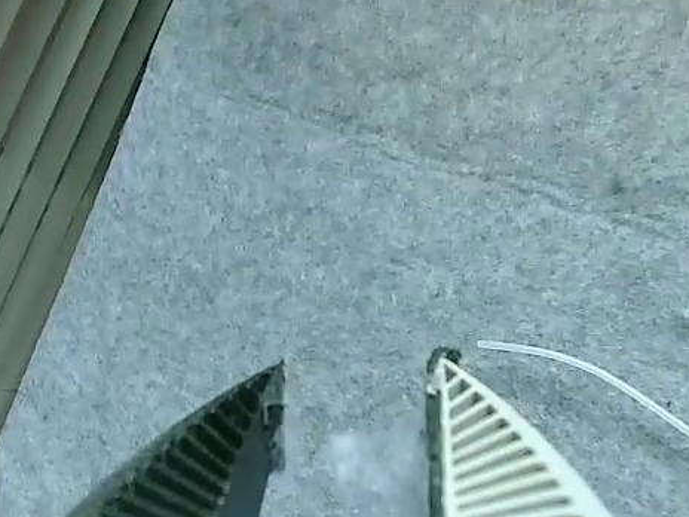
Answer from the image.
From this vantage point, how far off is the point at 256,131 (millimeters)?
348 millimeters, roughly.
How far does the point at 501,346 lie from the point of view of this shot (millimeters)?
The depth is 280 millimeters.
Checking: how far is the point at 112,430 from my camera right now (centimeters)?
It's about 35.2 centimeters away.
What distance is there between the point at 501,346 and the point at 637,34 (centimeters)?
Best guess: 13.8 centimeters.
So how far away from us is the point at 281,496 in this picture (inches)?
Roughly 12.2 inches.
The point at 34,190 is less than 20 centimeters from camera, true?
No.
